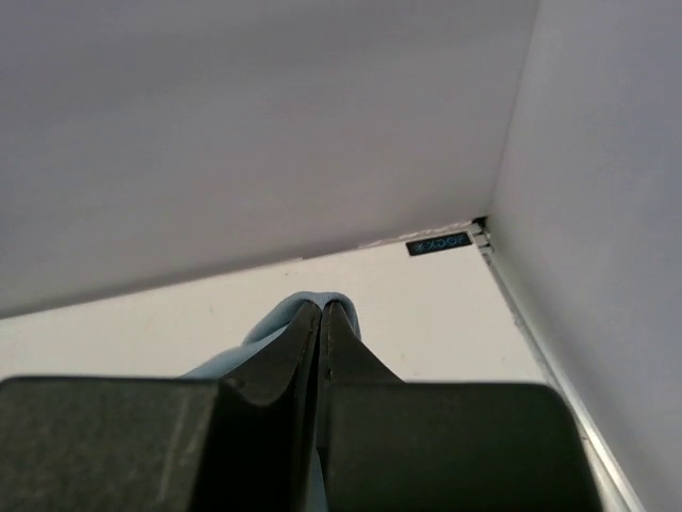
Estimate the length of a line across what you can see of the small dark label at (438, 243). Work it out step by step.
Real span ≈ 10.7 cm
Edge pixels: (408, 250), (469, 237)
Apparent span = sqrt((469 - 408)^2 + (250 - 237)^2) = 62 px
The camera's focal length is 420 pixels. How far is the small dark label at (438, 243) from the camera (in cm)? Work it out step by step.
Depth = focal length * real span / apparent span = 420 * 10.7 / 62 = 72.5 cm
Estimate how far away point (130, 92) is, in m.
0.478
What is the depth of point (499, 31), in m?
0.506
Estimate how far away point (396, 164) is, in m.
0.627
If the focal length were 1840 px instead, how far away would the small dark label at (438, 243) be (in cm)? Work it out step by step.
Depth = focal length * real span / apparent span = 1840 * 10.7 / 62 = 317.5 cm
